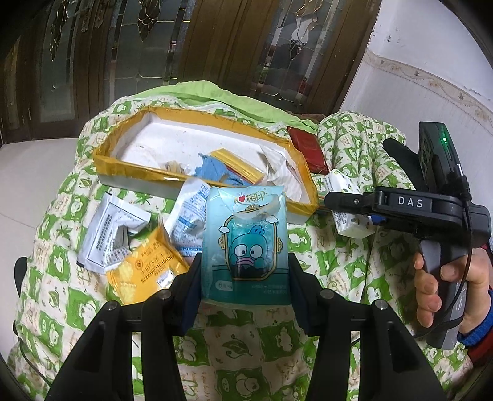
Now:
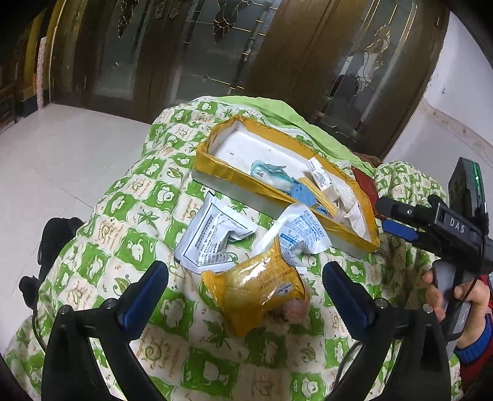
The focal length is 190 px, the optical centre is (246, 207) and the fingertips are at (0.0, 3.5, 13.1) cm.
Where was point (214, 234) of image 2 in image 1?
[113, 232]
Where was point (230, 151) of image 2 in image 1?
[140, 145]
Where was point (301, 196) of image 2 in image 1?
[209, 170]
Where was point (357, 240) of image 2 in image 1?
[289, 204]
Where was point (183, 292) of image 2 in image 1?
[91, 294]
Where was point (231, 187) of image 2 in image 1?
[132, 181]
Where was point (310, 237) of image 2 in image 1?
[207, 213]
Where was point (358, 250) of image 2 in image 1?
[294, 215]
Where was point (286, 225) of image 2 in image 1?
[183, 206]
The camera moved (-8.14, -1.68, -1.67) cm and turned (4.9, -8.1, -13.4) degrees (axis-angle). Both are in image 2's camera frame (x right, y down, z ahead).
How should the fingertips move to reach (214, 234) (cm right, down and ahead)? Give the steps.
In image 1: (113, 232)
Lens distortion: too large to triangulate
Depth by eye ≈ 18.3 cm
Right of the camera = (x - centre x) · depth / focal length = (214 - 246) · 18.3 / 190 = -3.1 cm
Down from the camera = (y - centre y) · depth / focal length = (234 - 207) · 18.3 / 190 = 2.6 cm
From the fingertips = (right, down, depth) - fingertips = (-3.1, 2.6, 18.3) - (0.0, 3.5, 13.1) = (-3.1, -0.9, 5.2) cm
Between the fingers? no
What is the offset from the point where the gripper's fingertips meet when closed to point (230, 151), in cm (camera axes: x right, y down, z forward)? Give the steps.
In image 1: (140, 145)
Lens distortion: too large to triangulate
Depth by eye ≈ 30.8 cm
Right of the camera ≈ -2.7 cm
Down from the camera ≈ -9.4 cm
From the fingertips = (right, down, depth) - fingertips = (-2.7, -9.4, 30.8) - (0.0, 3.5, 13.1) = (-2.7, -12.9, 17.7) cm
Between the fingers? no
